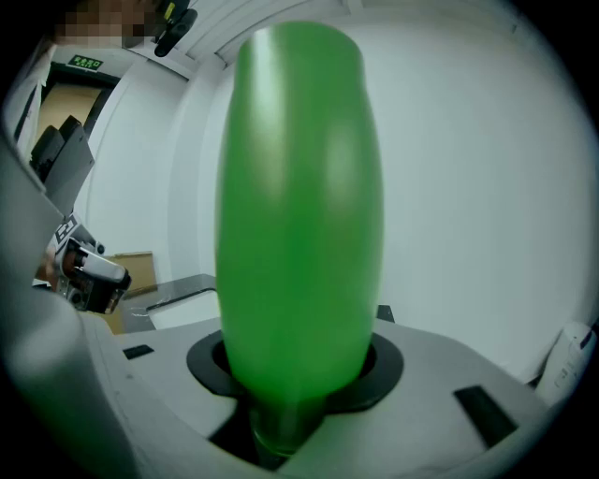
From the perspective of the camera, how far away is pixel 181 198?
0.687 metres

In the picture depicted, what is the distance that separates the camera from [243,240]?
4.0cm

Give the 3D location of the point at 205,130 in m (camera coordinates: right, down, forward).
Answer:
(-0.656, -0.770, 0.761)

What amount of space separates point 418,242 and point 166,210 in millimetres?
1134

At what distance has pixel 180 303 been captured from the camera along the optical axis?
423 millimetres

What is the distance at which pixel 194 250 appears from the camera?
2.515 feet

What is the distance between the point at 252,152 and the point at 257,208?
19mm

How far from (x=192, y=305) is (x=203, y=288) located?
13.6 cm

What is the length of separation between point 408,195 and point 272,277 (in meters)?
0.476

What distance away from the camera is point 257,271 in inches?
1.54

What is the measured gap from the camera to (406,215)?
1.158 ft

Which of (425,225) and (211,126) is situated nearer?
(425,225)

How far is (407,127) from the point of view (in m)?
0.320

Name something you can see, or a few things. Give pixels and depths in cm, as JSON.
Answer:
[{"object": "bottle", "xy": [299, 214], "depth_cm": 3.7}]

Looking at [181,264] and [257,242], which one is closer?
[257,242]

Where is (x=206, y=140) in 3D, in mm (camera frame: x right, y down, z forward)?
(-617, -662, 753)

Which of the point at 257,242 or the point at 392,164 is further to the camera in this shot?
the point at 392,164

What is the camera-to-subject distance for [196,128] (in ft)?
2.297
